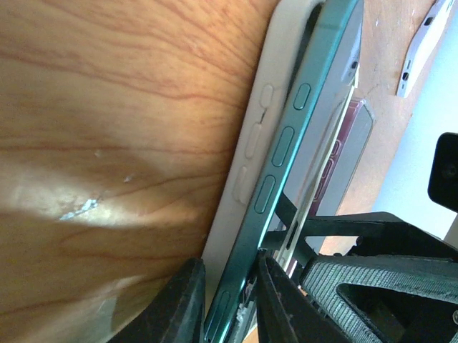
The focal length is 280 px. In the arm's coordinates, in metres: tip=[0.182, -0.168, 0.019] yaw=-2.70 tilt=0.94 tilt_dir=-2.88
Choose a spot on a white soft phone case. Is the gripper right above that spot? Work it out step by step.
White soft phone case: pixel (250, 150)
Spot straight below the gripper: (230, 274)
Gap right in the image ≈ 0.017 m
Gap up in the image ≈ 0.038 m
Image right, in the arm's axes = (cos(yaw), sin(yaw)) = (cos(-2.70), sin(-2.70)) = (-0.904, -0.427)
Image up, in the arm's axes = (-sin(yaw), cos(yaw)) = (0.427, -0.904)
Move = gap right * image right + gap up * image up = 0.017 * (-0.904, -0.427) + 0.038 * (0.427, -0.904) = (0.001, -0.042) m
Target = tip + move = (0.182, -0.168) + (0.001, -0.042) = (0.183, -0.210) m
Length of the move = sqrt(0.001^2 + (-0.042)^2) = 0.042 m
Lined up (within 0.02 m)? 0.042 >= 0.02, so no
